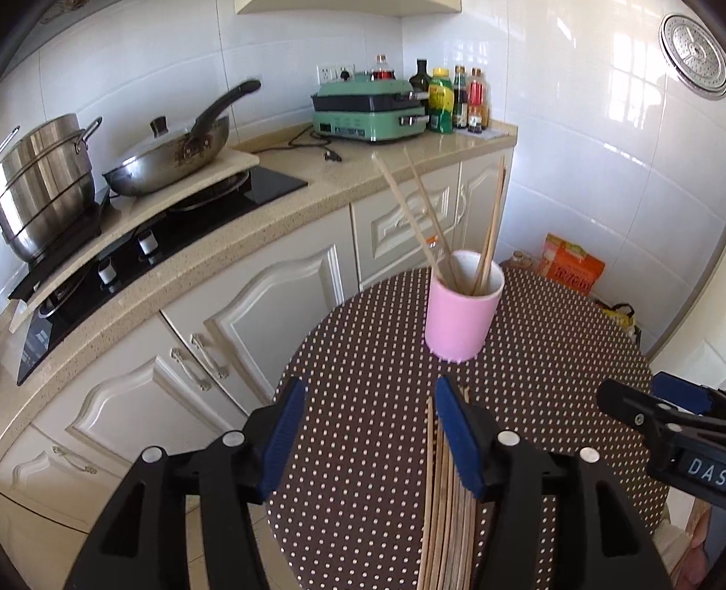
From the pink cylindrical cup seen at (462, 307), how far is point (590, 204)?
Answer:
0.925 metres.
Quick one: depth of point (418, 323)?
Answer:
0.380 metres.
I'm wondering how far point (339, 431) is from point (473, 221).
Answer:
0.886 metres.
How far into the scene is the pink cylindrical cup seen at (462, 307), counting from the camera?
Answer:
0.270 metres.
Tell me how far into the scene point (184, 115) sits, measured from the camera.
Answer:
0.631 metres.
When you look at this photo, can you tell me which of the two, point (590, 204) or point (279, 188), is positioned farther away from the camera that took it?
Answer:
Point (590, 204).
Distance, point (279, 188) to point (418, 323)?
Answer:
0.370 metres.
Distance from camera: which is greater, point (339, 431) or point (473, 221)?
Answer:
Point (473, 221).
